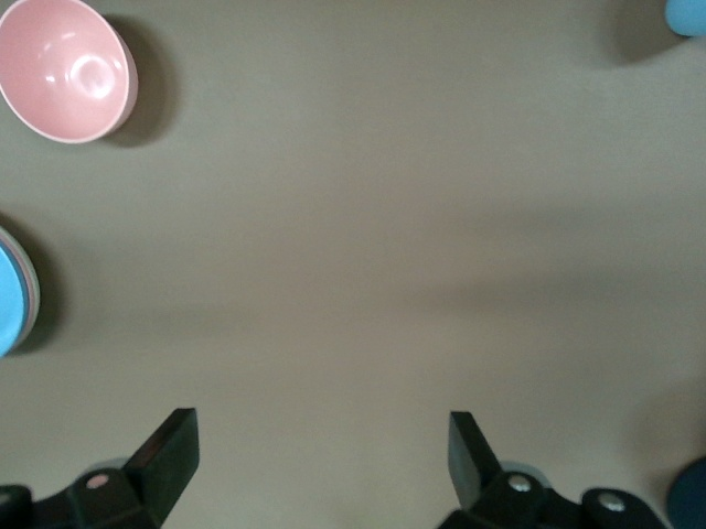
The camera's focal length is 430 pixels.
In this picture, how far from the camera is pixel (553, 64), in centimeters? 44.3
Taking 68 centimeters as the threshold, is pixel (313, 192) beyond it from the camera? No
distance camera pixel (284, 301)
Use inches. 20.8
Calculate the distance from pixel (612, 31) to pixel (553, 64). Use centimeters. 6.4
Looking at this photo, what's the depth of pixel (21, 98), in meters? 0.442
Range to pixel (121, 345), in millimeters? 558
